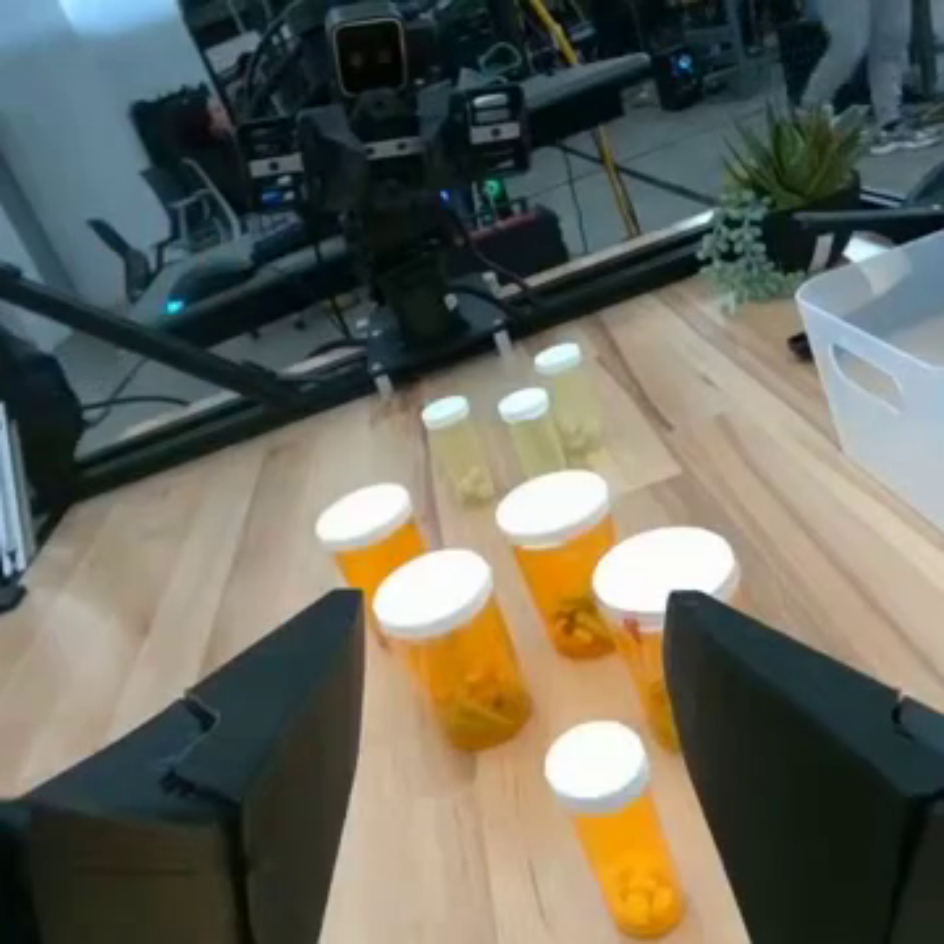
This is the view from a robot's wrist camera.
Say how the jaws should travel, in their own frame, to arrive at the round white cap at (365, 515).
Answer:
left: 4.9 cm, down: 9.5 cm, forward: 25.8 cm
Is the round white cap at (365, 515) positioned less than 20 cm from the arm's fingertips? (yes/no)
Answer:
no
